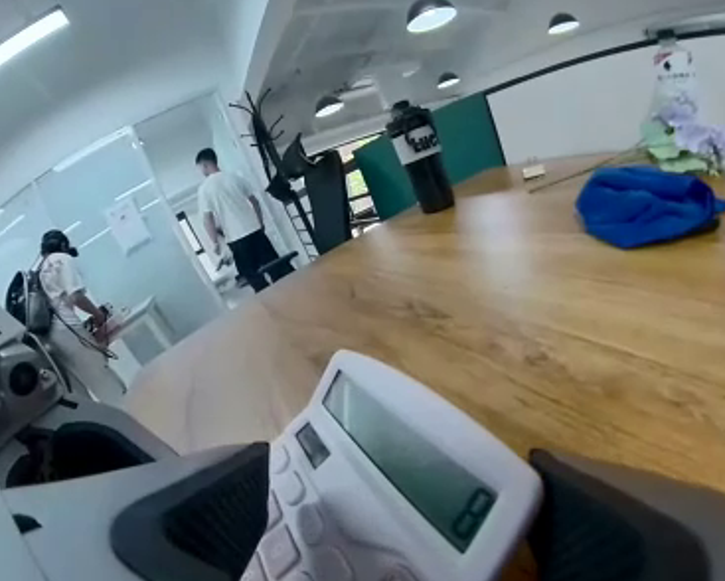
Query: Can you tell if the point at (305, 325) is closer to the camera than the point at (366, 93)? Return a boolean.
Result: true
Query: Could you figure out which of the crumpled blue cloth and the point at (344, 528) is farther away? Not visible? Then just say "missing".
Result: the crumpled blue cloth
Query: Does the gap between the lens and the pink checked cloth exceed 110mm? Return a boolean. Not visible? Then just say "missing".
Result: missing
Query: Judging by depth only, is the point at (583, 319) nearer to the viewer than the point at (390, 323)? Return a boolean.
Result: true
